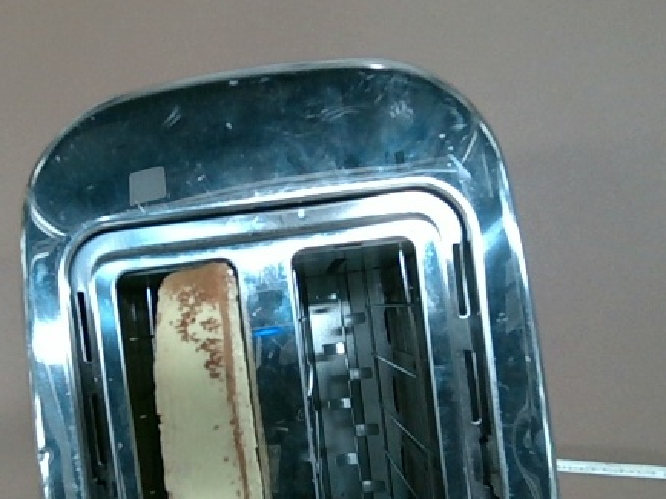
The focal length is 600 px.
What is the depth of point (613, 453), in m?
0.344
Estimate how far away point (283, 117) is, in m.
0.170
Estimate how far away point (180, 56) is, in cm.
35.5
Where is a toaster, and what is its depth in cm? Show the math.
Location: (346, 181)
Opposite edges: (35, 410), (535, 335)
Size in pixels = √((535 − 35)² + (410 − 335)²) = 506 px
True size ≈ 15.0 cm
Depth = focal length × true size / size in pixels = 600 × 15.0 / 506 = 17.8 cm
